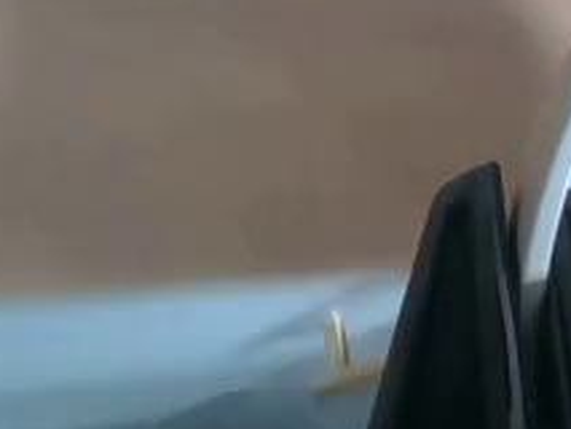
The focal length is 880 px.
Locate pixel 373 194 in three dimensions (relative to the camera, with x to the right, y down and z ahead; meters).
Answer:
(0.020, -0.005, 0.196)

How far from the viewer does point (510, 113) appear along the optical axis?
0.21 meters

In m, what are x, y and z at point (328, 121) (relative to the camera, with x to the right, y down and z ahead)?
(0.010, -0.020, 0.194)

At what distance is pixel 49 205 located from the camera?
0.556ft

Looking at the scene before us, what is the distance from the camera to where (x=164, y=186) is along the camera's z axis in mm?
178

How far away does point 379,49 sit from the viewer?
0.20 m

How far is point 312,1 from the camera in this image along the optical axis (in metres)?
0.20

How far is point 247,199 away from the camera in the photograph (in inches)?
7.25

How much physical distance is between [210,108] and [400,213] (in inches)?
1.90

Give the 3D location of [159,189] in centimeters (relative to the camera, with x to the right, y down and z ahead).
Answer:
(-2.4, -0.5, 17.7)

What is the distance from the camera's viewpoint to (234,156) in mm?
184

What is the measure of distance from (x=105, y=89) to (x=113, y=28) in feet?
0.04

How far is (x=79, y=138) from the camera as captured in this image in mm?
173

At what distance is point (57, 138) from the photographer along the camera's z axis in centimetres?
17.2
